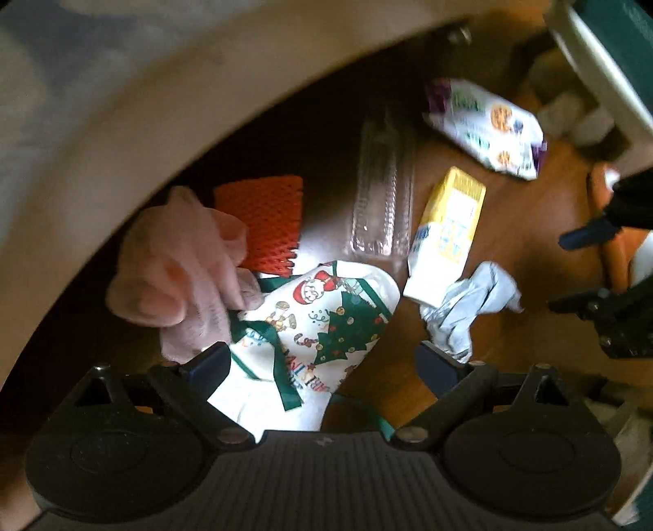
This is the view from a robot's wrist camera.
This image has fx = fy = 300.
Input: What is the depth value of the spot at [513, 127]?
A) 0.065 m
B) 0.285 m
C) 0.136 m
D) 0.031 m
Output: B
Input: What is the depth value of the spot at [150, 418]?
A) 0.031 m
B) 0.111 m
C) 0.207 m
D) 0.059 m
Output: D
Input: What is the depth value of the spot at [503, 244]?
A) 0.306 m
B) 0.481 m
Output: A
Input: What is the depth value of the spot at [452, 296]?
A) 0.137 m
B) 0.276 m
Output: B
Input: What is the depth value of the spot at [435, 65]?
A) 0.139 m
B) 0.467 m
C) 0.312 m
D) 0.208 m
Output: C
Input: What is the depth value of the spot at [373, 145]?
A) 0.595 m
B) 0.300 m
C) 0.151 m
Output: B
